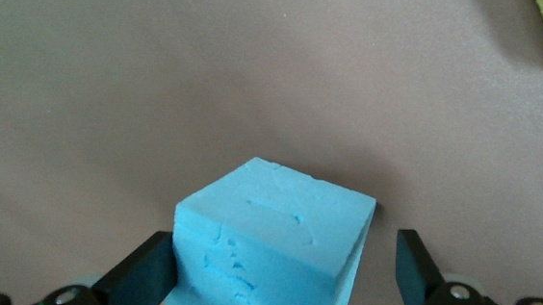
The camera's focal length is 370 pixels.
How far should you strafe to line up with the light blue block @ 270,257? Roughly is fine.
left: 3 millimetres
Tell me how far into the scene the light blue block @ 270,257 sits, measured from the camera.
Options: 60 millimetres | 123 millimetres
123 millimetres
